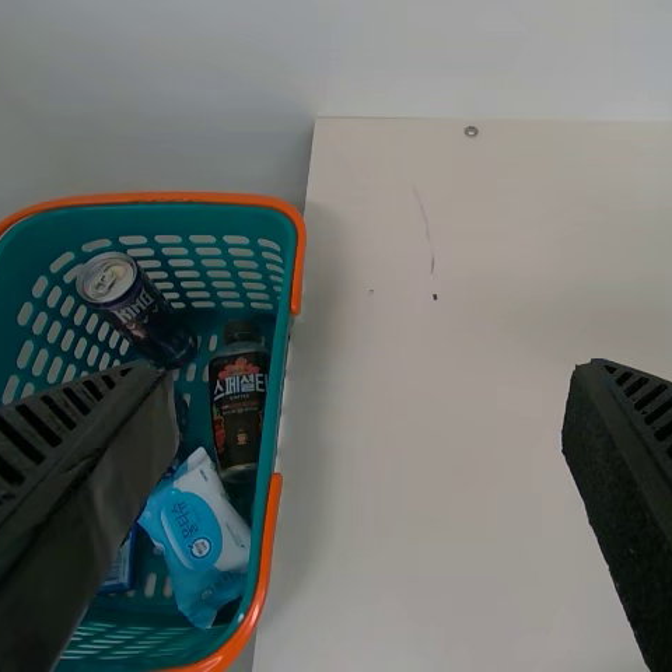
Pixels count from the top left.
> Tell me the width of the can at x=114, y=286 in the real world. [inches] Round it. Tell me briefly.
2 inches
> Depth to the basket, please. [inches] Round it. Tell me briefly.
Approximately 21 inches.
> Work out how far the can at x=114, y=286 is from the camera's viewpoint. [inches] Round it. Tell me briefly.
Depth: 19 inches.
